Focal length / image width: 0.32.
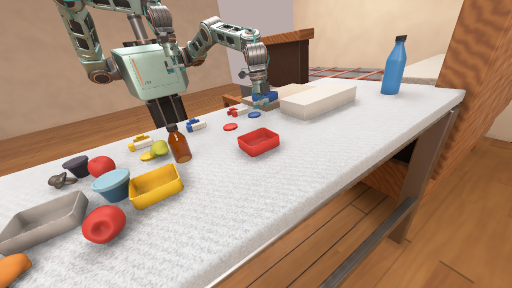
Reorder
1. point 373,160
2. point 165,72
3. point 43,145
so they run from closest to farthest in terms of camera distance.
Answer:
1. point 373,160
2. point 165,72
3. point 43,145

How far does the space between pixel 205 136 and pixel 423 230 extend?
4.774ft

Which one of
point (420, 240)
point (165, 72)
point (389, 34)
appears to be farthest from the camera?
point (389, 34)

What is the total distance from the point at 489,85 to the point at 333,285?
104.3 centimetres

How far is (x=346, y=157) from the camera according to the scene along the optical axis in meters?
0.436

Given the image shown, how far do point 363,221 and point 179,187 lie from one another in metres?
1.325

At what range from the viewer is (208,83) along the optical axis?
635.2 centimetres

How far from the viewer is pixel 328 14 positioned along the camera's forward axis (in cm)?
278.3

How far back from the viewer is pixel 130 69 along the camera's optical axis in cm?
93.0

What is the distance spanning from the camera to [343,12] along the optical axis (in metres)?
2.595

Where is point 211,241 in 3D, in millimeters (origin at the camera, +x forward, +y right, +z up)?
(291, -72, -157)

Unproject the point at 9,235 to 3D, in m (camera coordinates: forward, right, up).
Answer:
(0.335, -0.456, -0.169)

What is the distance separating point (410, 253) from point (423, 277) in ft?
0.403

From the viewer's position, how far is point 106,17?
4.486m

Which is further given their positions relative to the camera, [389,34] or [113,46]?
[113,46]

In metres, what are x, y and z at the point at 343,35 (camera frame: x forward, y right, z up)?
(2.709, 1.312, 1.627)

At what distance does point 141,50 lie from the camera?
36.84 inches

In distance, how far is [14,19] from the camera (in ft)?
12.428

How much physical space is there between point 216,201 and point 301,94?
0.566m

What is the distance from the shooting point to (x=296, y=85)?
1.039m

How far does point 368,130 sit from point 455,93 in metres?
0.483

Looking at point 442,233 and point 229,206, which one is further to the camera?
point 442,233
